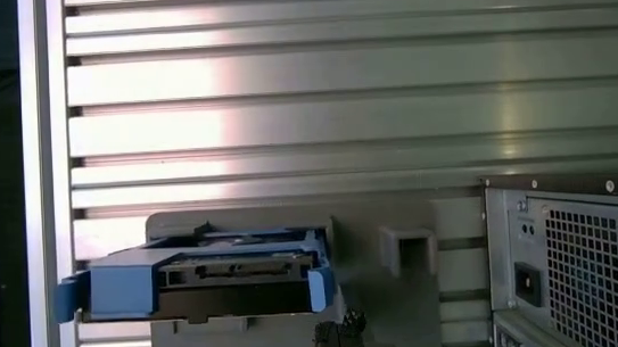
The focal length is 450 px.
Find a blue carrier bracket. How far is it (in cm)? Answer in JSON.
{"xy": [208, 273], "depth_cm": 19.3}
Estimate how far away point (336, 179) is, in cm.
34.6
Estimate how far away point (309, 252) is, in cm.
21.4
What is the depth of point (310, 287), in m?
0.18
